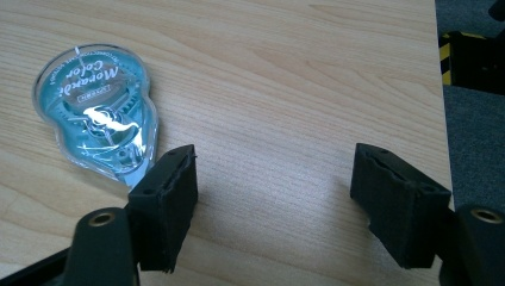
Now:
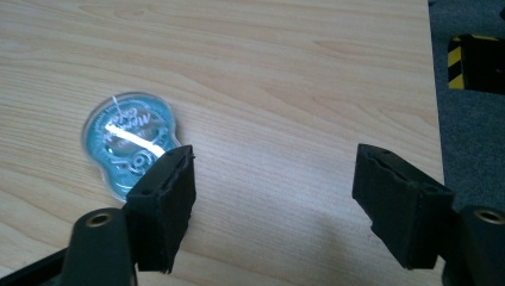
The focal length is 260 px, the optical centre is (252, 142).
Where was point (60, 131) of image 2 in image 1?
[11, 88]
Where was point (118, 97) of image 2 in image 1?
[82, 48]
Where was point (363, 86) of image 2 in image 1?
[362, 52]
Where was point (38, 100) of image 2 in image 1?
out of view
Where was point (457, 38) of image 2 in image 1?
[447, 35]
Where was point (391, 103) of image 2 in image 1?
[392, 70]
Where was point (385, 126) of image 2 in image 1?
[385, 94]
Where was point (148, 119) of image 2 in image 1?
[115, 73]
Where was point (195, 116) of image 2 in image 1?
[173, 76]
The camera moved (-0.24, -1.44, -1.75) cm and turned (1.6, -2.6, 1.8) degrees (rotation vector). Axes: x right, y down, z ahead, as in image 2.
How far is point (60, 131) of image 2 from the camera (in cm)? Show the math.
Same point in image 1: (11, 88)
Lens distortion: small
With the camera's turn undone = (11, 88) rotated by (-1.6, 2.6, -1.8) degrees = (32, 105)
Parallax in x = 32 - 60 = -28 px
Pixels from centre = 32 - 252 = -220 px
Depth = (focal length × move right - pixels from centre × move ahead) / parallax = (260 × (-0.24) - (-220) × (-1.75)) / (-28) = (-62.4 - 385) / (-28) = -447.4 / (-28) = 16.0 cm
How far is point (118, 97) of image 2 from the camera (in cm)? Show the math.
Same point in image 1: (82, 48)
Lens distortion: small
With the camera's turn undone = (82, 48) rotated by (-1.6, 2.6, -1.8) degrees = (97, 64)
Parallax in y = 64 - 97 = -33 px
Pixels from centre = 64 - 142 = -78 px
Depth = (focal length × move down - pixels from centre × move ahead) / parallax = (260 × (-1.44) - (-78) × (-1.75)) / (-33) = (-374.4 - 136.5) / (-33) = -510.9 / (-33) = 15.5 cm
